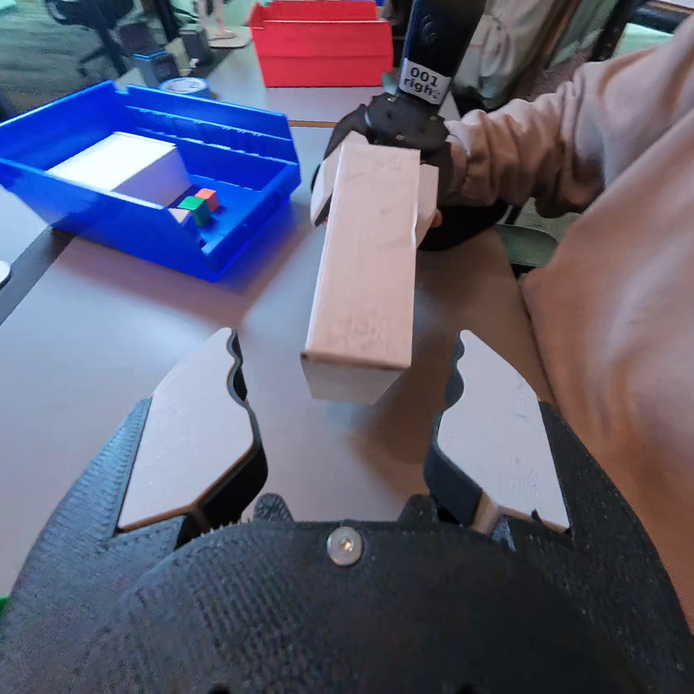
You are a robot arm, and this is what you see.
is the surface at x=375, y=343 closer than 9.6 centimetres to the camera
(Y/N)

N

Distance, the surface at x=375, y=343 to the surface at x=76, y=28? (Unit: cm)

roughly 557.8 centimetres

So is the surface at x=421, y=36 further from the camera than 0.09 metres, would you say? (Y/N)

Y

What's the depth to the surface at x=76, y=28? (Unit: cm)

Approximately 323.1 centimetres.

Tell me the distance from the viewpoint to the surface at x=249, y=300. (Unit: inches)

Around 12.9 inches.

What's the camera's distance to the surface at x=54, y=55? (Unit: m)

It's roughly 2.849 metres from the lens.

